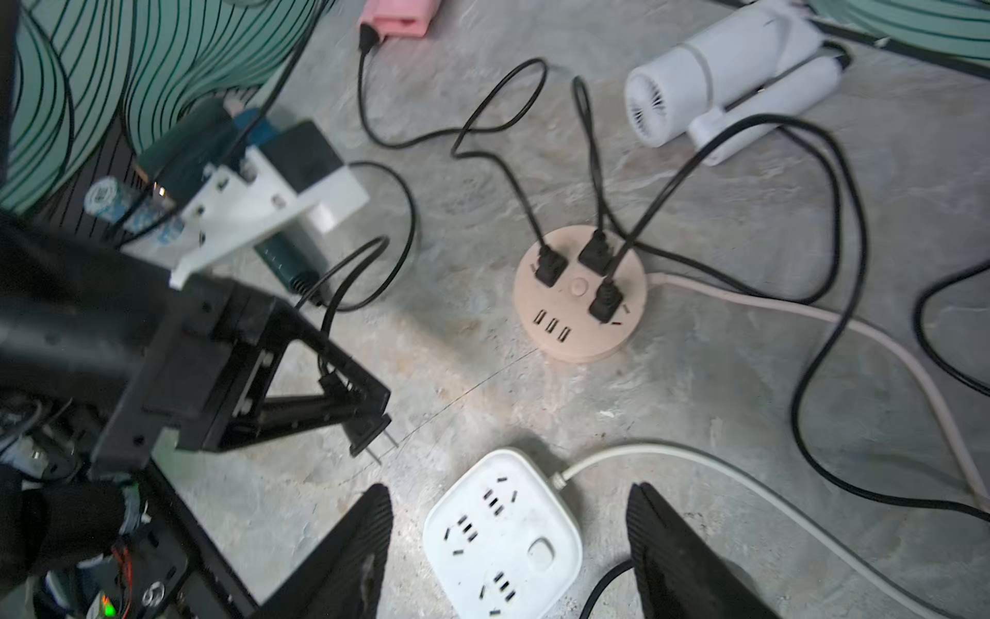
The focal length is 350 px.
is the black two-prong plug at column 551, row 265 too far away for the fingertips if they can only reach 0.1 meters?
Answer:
yes
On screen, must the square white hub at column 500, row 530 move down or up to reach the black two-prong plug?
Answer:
up
